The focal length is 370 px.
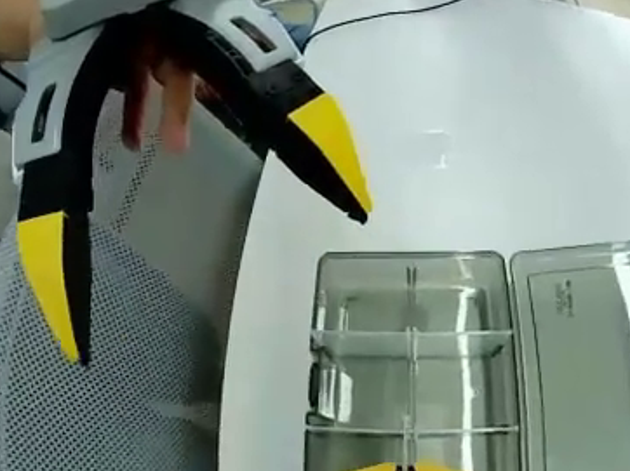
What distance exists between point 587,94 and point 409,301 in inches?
14.17

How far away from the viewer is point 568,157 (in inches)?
11.49

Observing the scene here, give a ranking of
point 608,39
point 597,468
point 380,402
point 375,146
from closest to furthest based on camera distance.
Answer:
point 597,468 < point 380,402 < point 375,146 < point 608,39

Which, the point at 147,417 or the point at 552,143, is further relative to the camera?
the point at 552,143

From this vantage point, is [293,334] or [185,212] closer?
[293,334]

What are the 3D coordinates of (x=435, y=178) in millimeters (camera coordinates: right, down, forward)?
(103, -52, 307)

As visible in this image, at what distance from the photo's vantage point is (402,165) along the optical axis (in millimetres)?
321

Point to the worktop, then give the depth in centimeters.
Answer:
(590, 105), 32.9 centimeters

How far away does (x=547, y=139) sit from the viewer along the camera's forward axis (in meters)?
0.308

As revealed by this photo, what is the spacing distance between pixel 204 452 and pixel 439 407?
18.1cm

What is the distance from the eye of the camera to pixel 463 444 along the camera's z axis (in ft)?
0.616

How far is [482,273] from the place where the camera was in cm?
21.7

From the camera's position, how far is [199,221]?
305 millimetres

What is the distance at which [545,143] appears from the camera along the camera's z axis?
1.004 feet

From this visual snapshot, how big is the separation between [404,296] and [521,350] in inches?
3.76

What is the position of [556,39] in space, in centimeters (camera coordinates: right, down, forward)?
(34.2, -33.0, 42.2)

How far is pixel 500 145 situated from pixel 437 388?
0.236 m

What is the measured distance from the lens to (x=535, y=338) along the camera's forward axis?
0.595 feet
